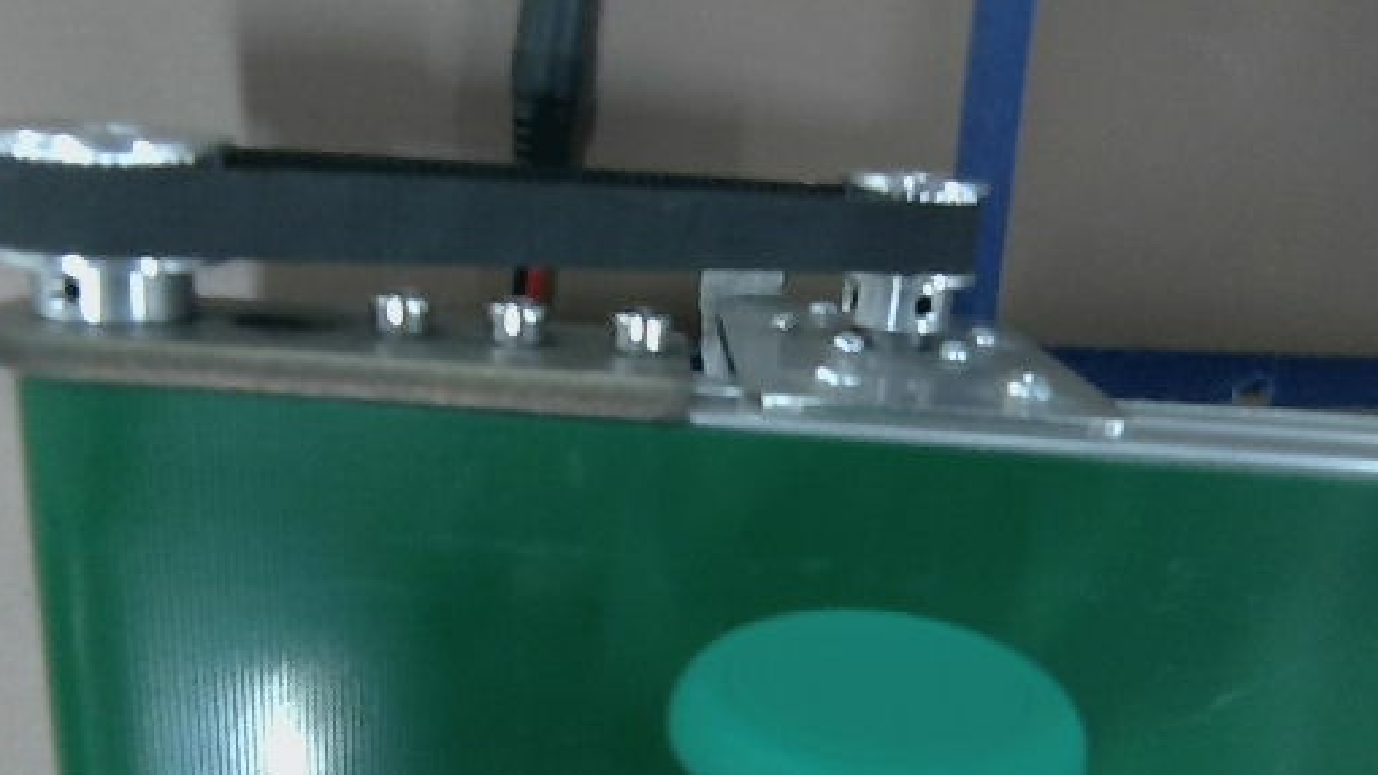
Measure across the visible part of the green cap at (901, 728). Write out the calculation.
Physical span ≈ 4.1 cm
Opposite edges: (670, 728), (1081, 728)
Span in pixels = 1081 − 670 = 411 px
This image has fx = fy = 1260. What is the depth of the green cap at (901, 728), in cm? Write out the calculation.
Distance from the camera = focal length × physical span ÷ span in pixels = 1260 × 4.1 ÷ 411 = 12.6 cm
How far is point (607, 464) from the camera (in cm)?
15.0
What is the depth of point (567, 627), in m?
0.16
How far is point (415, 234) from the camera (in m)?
0.15
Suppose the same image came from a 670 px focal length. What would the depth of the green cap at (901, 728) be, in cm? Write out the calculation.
Distance from the camera = focal length × physical span ÷ span in pixels = 670 × 4.1 ÷ 411 = 6.7 cm
